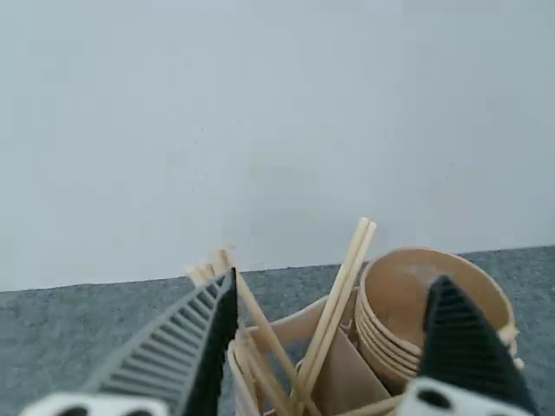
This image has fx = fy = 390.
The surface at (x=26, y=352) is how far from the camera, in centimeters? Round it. 36
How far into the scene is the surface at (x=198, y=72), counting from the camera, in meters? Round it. 0.33
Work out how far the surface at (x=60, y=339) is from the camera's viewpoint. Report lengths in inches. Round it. 15
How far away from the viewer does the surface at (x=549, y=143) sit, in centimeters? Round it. 41
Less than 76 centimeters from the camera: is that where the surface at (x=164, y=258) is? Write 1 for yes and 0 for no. 1
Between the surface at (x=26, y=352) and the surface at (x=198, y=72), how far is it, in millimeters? 299
